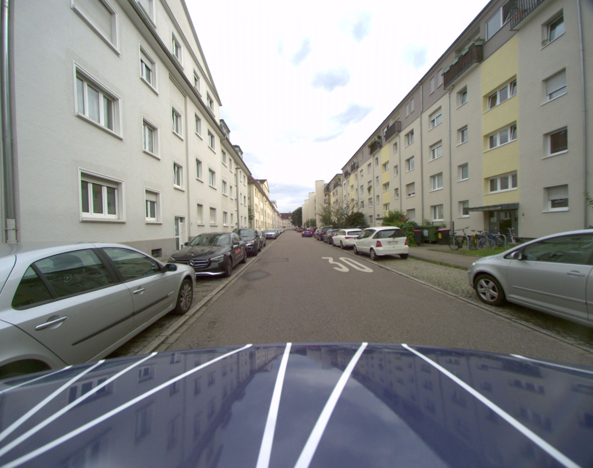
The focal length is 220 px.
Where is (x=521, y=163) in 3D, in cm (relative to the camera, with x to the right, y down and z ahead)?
(1245, -392, 1284)

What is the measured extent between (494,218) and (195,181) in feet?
65.4

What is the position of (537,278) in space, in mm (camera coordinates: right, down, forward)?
(3856, 716, 3731)

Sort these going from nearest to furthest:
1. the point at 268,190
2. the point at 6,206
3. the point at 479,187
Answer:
the point at 6,206
the point at 479,187
the point at 268,190

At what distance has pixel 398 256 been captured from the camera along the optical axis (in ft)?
34.1

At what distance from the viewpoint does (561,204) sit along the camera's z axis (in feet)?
40.8

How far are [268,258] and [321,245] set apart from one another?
31.2ft

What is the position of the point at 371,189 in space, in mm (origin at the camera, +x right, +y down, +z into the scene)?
(11612, -7010, 35479)

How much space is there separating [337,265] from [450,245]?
6.96m

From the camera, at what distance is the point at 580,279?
10.5ft

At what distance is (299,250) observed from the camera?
656 inches

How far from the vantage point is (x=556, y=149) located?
11698 mm

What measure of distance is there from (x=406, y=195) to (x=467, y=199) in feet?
28.1

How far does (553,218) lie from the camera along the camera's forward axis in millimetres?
11388

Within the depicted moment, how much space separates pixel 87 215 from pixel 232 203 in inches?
725

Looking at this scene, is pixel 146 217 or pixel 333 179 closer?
pixel 146 217

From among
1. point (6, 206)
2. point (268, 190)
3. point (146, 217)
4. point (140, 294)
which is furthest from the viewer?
point (268, 190)

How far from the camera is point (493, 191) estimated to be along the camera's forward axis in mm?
15217

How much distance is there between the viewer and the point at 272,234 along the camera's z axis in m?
33.0

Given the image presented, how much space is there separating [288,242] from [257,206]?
74.1 ft

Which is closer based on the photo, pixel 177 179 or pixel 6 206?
pixel 6 206

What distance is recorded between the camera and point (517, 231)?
1347 centimetres

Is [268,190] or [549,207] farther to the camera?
[268,190]
